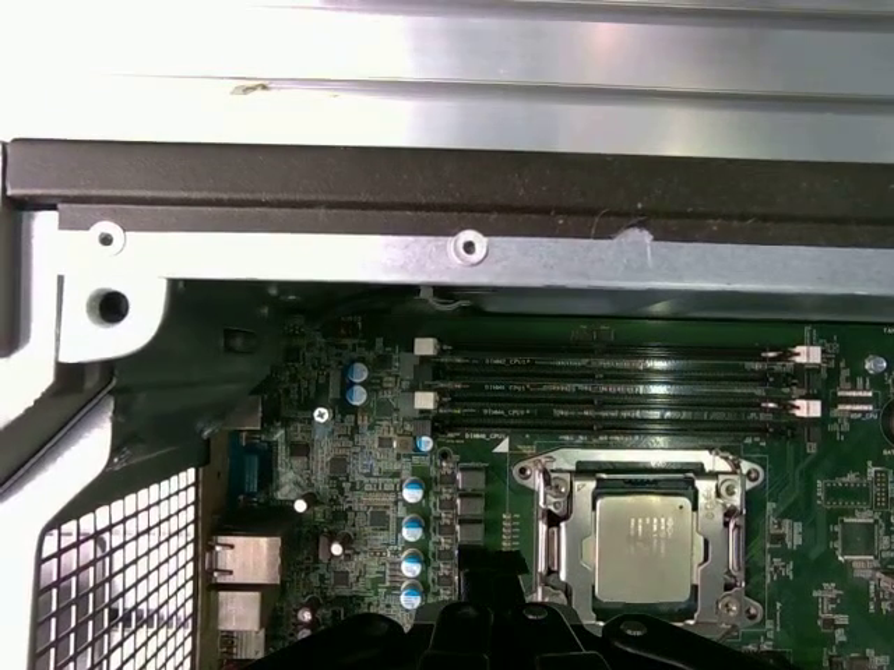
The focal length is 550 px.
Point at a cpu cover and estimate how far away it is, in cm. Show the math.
Pixel: (636, 468)
Endpoints: (534, 542), (745, 544)
Size in pixels = sqrt((745 - 534)**2 + (544 - 542)**2) = 211 px
True size ~ 8.5 cm
Depth = focal length * true size / size in pixels = 550 * 8.5 / 211 = 22.2 cm
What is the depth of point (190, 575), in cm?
18.1
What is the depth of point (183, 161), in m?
0.075
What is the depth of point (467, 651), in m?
0.091
